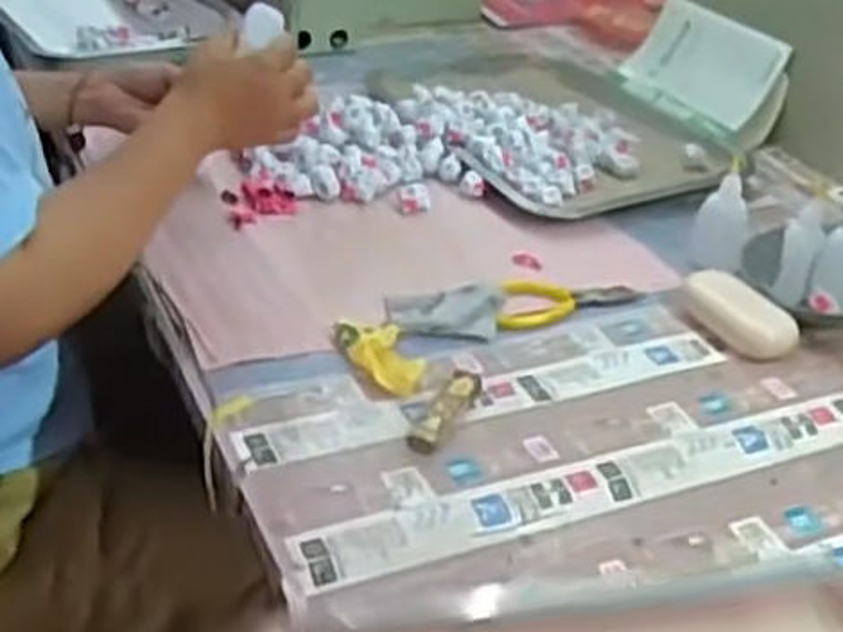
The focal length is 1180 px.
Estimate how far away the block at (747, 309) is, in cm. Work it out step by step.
Endpoints: (685, 277), (791, 351)
True size ~ 9.5 cm
Size in the image = sqrt((791 - 685)**2 + (351 - 277)**2) = 129 px
Depth = focal length * true size / size in the image = 1180 * 9.5 / 129 = 86.9 cm
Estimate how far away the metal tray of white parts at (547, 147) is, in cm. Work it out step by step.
Endpoints: (368, 77), (729, 165)
True size ~ 37.1 cm
Size in the image = sqrt((729 - 368)**2 + (165 - 77)**2) = 372 px
Depth = focal length * true size / size in the image = 1180 * 37.1 / 372 = 117.7 cm
